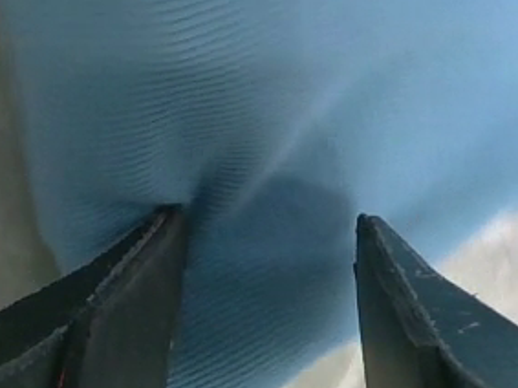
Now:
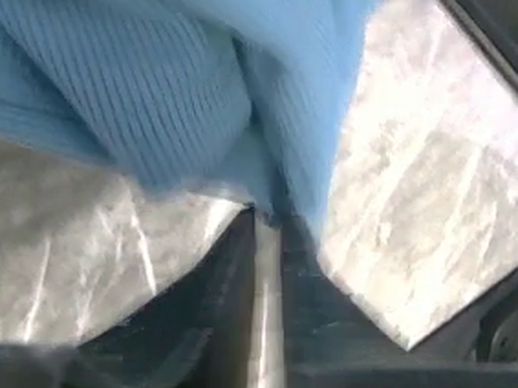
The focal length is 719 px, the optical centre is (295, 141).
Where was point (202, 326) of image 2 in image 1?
on the gripper
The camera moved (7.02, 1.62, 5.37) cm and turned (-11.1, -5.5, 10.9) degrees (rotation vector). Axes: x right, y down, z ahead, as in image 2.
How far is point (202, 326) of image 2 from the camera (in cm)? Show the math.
Match in image 1: it moves with the camera, so can't triangulate
Depth ≈ 8.6 cm
